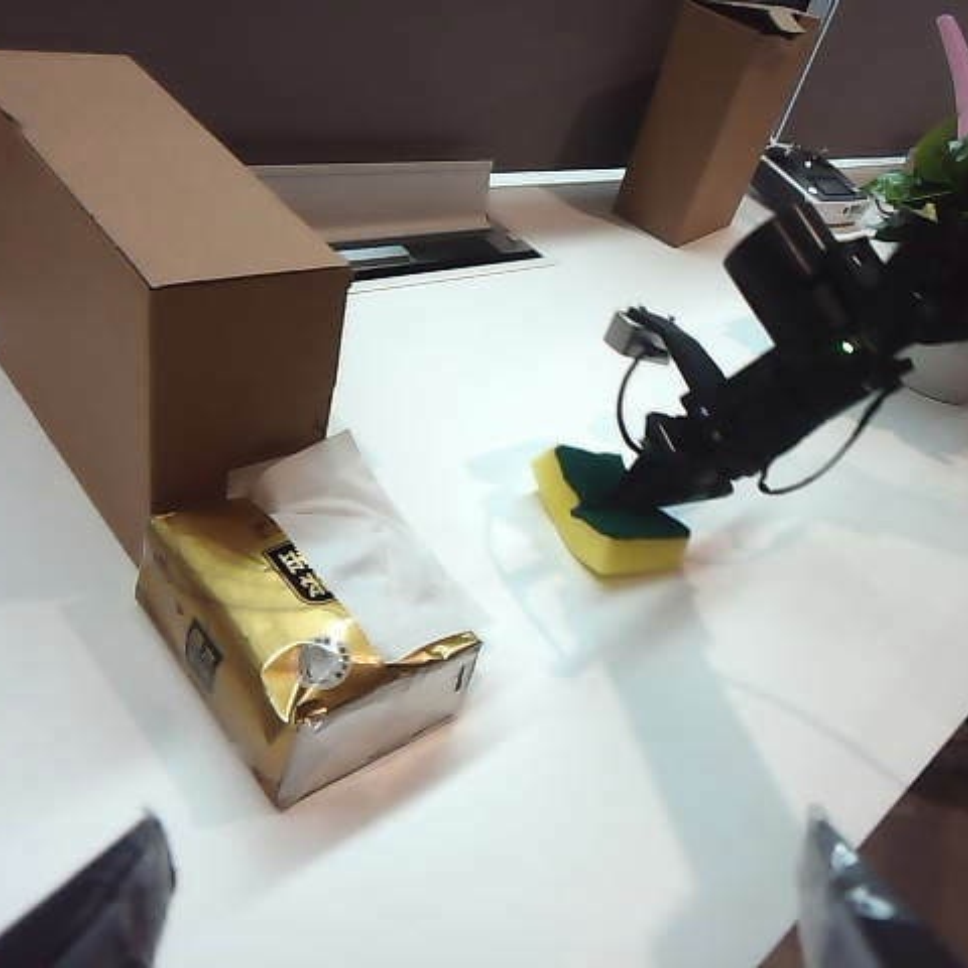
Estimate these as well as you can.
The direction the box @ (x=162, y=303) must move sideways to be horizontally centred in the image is right.
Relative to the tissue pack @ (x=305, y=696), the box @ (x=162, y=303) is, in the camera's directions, 5.3 cm left, 15.7 cm up and 1.0 cm back.
